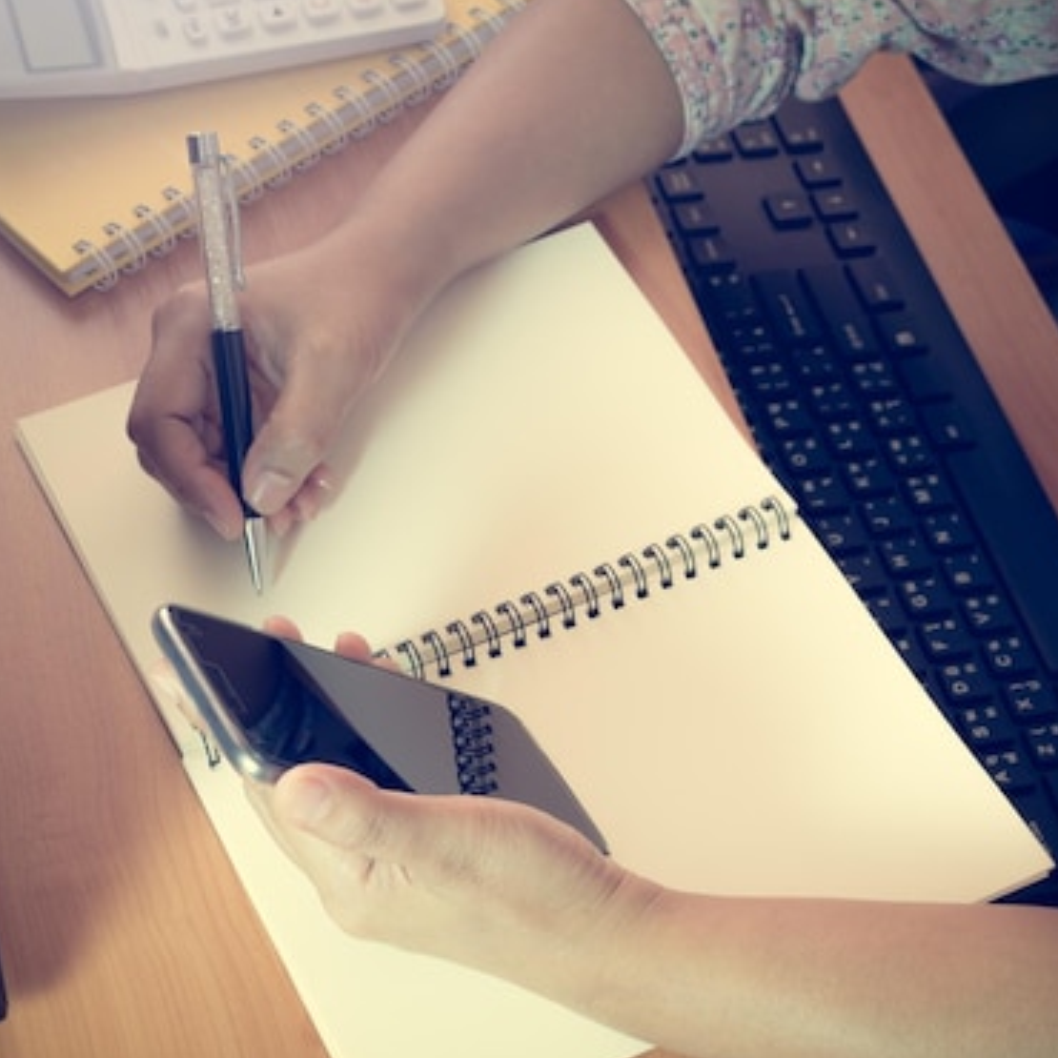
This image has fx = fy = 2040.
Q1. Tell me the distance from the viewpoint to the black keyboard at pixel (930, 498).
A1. 710 millimetres

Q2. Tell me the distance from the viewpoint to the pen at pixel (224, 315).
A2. 634 millimetres

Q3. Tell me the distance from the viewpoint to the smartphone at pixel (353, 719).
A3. 568 millimetres

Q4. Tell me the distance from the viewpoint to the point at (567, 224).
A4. 757 millimetres

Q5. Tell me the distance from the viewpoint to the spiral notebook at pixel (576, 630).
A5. 646 millimetres

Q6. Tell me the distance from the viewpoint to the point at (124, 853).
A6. 610 millimetres

